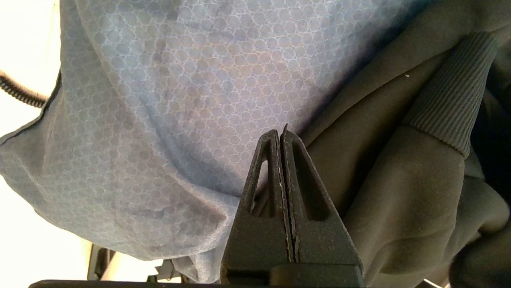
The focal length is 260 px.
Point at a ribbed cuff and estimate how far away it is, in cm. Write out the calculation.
Position in the image: (442, 113)
Opposite edges: (435, 137), (491, 35)
Apparent size = √((491 − 435)² + (137 − 35)²) = 116 px
True size ≈ 6.9 cm
Distance from the camera = focal length × true size ÷ apparent size = 260 × 6.9 ÷ 116 = 15.5 cm
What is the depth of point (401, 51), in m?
0.17
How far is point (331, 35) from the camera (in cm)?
17.2
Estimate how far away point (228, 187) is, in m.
0.20
